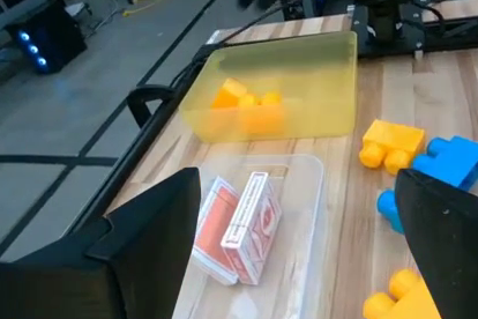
1. From the fingertips, how far forward (along the gripper axis) is the large blue brick at pixel (x=454, y=160)?
approximately 26.2 centimetres
